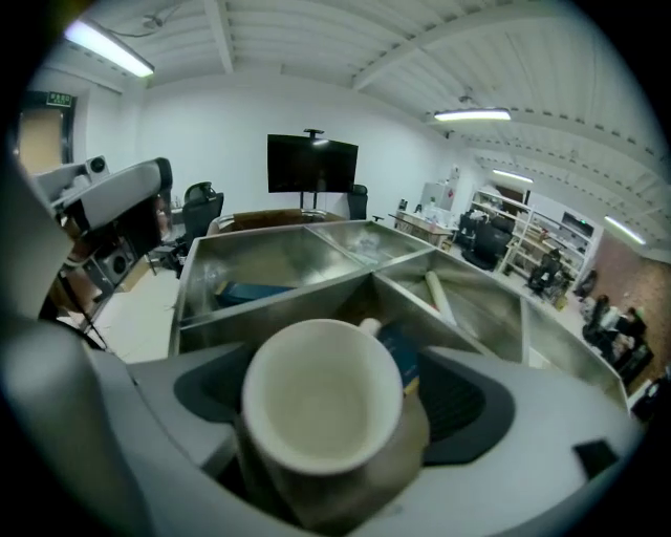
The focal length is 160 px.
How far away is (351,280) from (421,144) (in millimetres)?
4210

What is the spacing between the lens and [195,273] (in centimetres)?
19.7

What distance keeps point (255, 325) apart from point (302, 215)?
62.0cm

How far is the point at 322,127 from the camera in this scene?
6.910 feet

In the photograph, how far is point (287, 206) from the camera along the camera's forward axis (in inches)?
103.75

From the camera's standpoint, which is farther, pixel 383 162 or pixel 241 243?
pixel 383 162

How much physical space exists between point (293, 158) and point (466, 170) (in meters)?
4.900

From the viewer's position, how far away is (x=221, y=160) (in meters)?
1.885

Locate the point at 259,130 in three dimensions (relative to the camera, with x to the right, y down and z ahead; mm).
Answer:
(-1145, -2125, 1848)

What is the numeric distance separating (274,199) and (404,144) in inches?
111.83

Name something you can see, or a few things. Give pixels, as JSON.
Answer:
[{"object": "white mug", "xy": [320, 410]}]

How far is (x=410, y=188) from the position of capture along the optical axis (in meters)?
3.206

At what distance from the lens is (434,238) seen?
320.8 centimetres

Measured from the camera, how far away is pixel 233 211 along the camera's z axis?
235.3 cm

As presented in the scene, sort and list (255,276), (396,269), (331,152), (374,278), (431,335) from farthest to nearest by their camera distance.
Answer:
(331,152)
(255,276)
(396,269)
(374,278)
(431,335)

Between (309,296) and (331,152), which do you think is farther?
(331,152)

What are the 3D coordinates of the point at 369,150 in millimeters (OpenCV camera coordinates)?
(667, -2205, 2526)

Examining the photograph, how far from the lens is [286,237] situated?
0.363m
